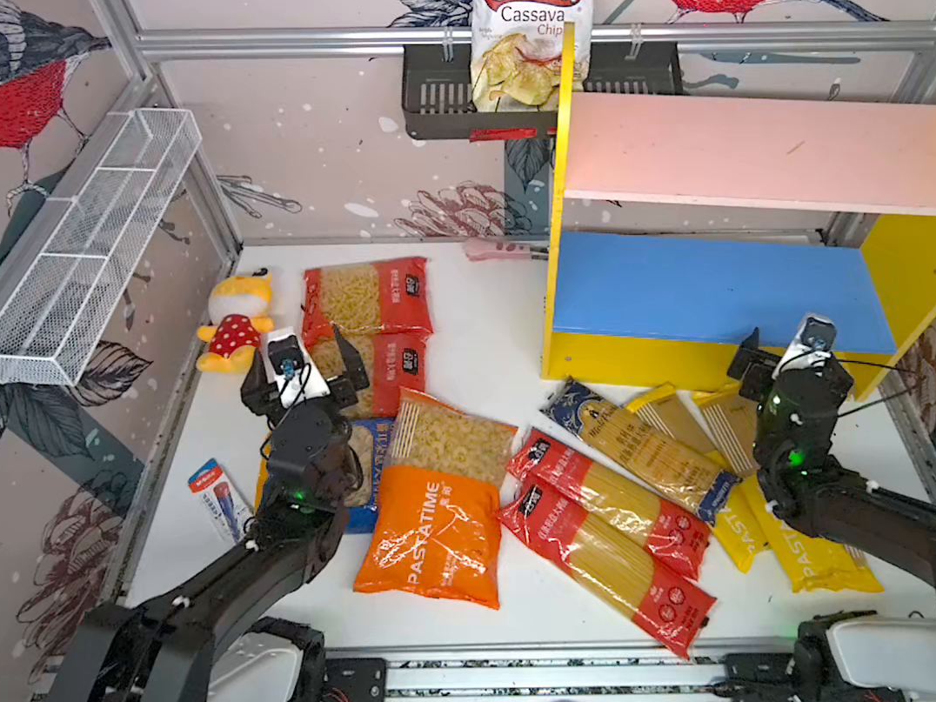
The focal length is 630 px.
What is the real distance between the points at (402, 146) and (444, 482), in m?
0.596
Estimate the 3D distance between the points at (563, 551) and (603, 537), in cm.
5.6
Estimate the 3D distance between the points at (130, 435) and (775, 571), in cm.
94.3
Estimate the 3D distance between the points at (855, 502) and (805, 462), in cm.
10.1
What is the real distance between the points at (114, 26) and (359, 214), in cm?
48.6
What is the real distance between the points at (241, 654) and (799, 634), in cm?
58.6
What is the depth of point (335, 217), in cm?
124.4
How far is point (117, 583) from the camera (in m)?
0.886
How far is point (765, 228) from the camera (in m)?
1.275
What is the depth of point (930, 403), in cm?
100.8
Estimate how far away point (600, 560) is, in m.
0.821
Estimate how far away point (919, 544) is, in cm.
50.9
